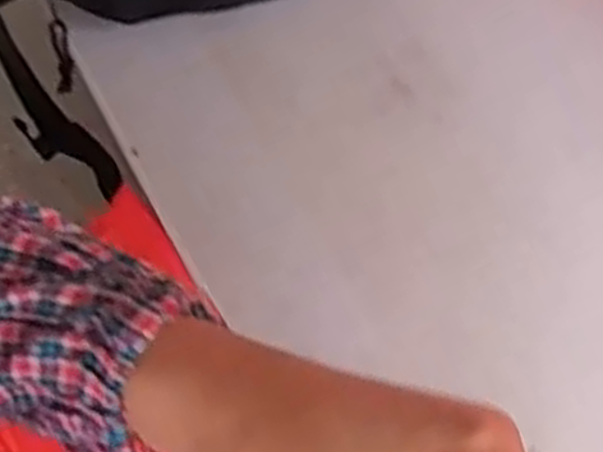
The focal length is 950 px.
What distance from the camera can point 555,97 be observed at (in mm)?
556

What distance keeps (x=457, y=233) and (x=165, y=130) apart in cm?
18.1

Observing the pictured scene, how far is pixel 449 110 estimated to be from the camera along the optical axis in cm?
56.2

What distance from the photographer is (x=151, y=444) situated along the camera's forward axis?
0.304 metres

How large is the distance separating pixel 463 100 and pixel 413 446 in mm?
352

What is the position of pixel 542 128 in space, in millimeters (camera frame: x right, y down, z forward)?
(142, -58, 552)

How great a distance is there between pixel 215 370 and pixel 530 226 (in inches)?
11.91

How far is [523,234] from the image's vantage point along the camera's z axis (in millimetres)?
529

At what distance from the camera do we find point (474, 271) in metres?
0.522

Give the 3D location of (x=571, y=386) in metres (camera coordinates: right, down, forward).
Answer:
(0.142, 0.084, 0.481)

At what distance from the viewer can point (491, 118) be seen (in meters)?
0.558

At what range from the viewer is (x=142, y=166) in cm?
57.6

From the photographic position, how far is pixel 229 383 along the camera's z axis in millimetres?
267

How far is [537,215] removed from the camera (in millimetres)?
531

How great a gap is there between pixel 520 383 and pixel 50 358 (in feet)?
0.893

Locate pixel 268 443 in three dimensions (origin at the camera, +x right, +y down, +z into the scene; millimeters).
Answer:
(-8, 57, 249)

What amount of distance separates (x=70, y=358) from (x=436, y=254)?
0.278 meters
